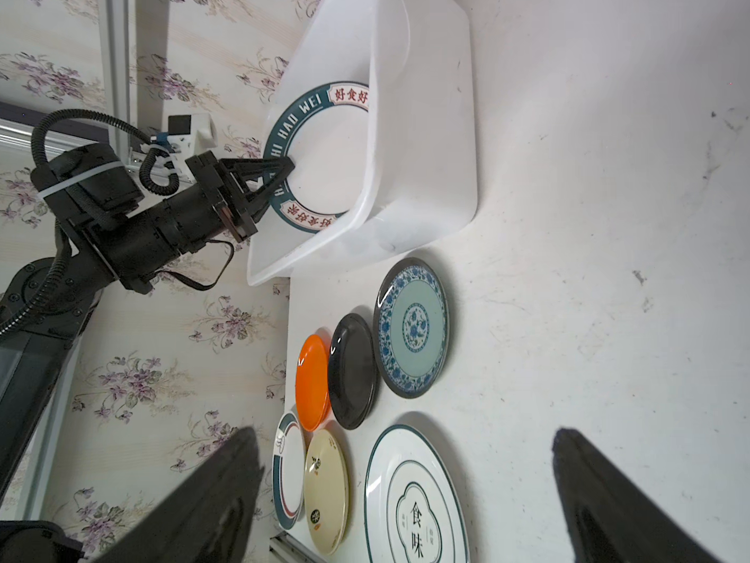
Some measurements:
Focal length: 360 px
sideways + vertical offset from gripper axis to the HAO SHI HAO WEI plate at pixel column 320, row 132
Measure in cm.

10.6 centimeters to the left; 0.2 centimeters up

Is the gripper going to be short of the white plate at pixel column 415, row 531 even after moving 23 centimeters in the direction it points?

Nope

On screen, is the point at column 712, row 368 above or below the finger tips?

Above

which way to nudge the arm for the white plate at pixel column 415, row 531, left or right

Right

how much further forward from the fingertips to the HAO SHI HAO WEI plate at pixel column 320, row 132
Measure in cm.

Approx. 40.9 centimeters

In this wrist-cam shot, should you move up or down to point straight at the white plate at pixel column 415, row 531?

Down

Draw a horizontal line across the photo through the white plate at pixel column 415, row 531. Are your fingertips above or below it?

Above

